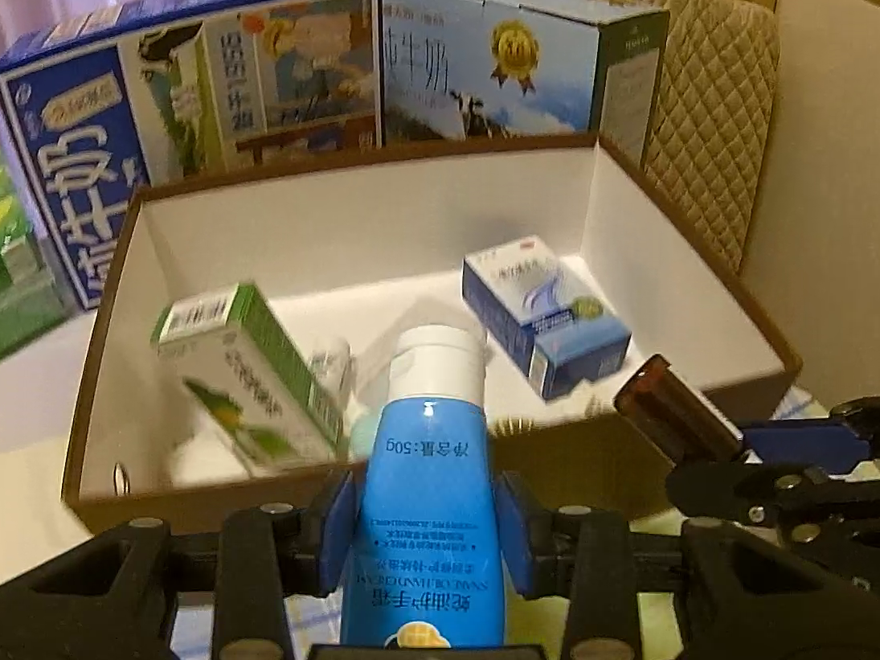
Reply with right or left: which side of the white cap seen at (435, 361) is the brown bottle seen at (677, 420) on in the image? right
Using the brown bottle seen at (677, 420) as the anchor, say whether the small white-capped blue bottle seen at (423, 583) is right or left of it in the image. left
Can you confirm whether the white cap seen at (435, 361) is wider than 0.012 m? Return a boolean. true
